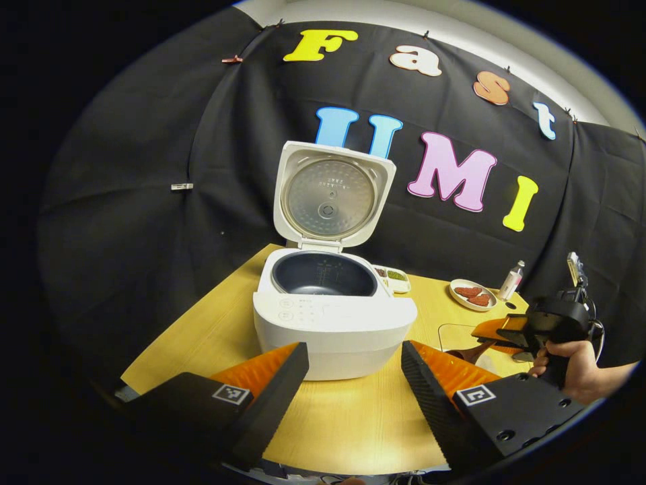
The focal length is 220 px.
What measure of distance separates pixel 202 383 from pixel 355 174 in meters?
0.437

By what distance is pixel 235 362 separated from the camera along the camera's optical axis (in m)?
0.313

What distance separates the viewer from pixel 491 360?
0.319 m

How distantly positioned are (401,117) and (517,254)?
92.2 centimetres

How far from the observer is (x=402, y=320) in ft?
0.794

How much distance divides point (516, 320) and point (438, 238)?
0.683 m

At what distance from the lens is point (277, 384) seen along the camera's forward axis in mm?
88

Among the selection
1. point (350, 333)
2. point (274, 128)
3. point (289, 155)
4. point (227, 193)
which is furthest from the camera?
point (227, 193)

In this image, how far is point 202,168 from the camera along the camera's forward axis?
75.7cm

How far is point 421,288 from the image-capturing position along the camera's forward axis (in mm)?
678

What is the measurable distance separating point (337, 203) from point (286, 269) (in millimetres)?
192

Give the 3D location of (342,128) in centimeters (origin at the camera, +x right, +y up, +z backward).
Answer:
(5.9, 49.9, -71.9)

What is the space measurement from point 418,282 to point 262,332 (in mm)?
644

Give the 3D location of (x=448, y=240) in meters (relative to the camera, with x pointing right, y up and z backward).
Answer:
(0.521, 0.014, -0.788)

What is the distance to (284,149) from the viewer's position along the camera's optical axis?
1.240 ft

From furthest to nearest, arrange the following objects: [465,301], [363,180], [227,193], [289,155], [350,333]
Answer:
[227,193] → [465,301] → [363,180] → [289,155] → [350,333]

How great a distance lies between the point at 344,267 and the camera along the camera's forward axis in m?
0.486

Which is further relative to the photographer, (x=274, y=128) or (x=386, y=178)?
(x=274, y=128)

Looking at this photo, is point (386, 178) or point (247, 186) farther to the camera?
point (247, 186)

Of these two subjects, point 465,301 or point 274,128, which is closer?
point 465,301

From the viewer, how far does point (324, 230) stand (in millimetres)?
487

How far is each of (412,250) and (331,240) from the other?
1.574 feet

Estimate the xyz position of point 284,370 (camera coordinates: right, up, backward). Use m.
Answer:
(-0.025, -0.085, -0.104)
